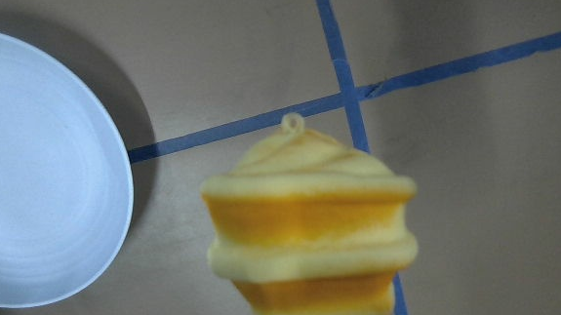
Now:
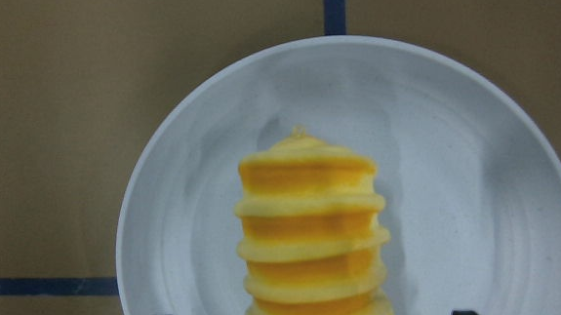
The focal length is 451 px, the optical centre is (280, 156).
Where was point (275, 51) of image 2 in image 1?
out of view
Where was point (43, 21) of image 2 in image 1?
out of view
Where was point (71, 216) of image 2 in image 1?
out of view
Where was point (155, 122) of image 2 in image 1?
out of view
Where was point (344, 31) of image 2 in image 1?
out of view
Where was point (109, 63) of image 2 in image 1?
out of view
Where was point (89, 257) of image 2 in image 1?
out of view
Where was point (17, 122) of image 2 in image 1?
out of view
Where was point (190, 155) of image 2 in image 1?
out of view
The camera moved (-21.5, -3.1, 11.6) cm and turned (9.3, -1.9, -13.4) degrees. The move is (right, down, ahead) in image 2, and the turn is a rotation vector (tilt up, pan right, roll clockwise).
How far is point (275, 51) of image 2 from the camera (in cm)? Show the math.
In image 1: out of view, so can't triangulate
Depth ≈ 18.3 cm
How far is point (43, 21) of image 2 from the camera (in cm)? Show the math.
In image 1: out of view, so can't triangulate
Depth ≈ 22.2 cm
